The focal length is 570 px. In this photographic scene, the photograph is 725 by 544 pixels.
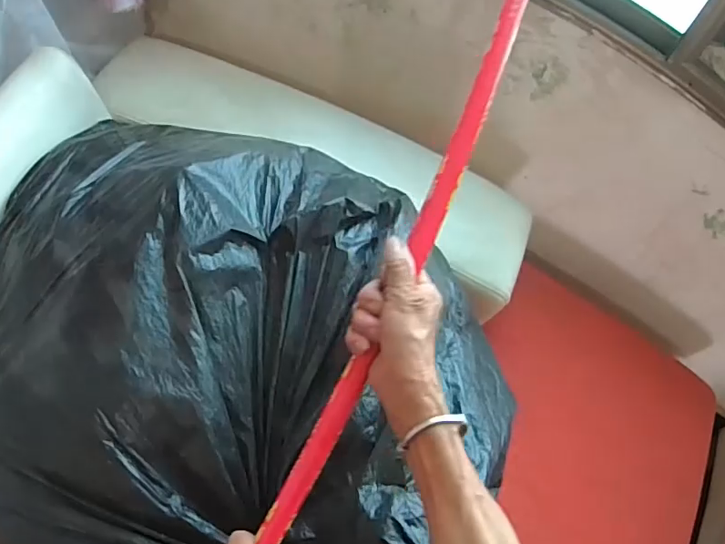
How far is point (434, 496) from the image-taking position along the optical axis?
0.387 metres

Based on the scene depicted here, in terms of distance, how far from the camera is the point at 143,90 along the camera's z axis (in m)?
0.924

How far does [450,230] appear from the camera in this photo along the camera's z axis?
3.368ft

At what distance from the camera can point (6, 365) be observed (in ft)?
2.028

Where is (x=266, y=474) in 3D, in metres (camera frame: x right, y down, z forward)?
(-0.105, 0.231, 0.613)

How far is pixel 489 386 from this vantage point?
0.686 meters

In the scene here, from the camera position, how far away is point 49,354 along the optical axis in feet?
1.953

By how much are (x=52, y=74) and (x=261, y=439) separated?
65.8 centimetres

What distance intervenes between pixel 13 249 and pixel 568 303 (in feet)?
3.177

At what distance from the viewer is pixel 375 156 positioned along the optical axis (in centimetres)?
93.6

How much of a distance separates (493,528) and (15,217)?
719 millimetres

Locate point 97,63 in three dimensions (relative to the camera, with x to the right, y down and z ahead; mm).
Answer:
(-468, -409, 928)

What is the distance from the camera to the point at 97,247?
2.099ft

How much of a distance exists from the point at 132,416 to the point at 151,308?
0.127 meters

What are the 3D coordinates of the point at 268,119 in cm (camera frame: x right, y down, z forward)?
(-14.9, -26.2, 93.3)

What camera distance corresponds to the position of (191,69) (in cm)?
96.3
